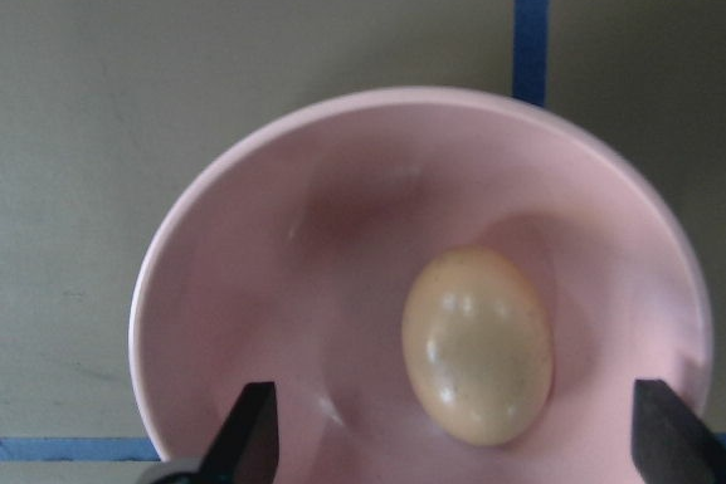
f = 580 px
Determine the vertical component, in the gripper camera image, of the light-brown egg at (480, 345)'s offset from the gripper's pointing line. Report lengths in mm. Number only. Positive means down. -15
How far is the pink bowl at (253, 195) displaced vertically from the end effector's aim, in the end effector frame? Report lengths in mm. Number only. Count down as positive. -57
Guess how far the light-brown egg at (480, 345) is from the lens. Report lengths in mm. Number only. 158
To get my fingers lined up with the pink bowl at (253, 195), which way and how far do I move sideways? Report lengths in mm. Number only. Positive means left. +49
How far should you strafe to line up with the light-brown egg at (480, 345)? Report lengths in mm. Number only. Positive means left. -8
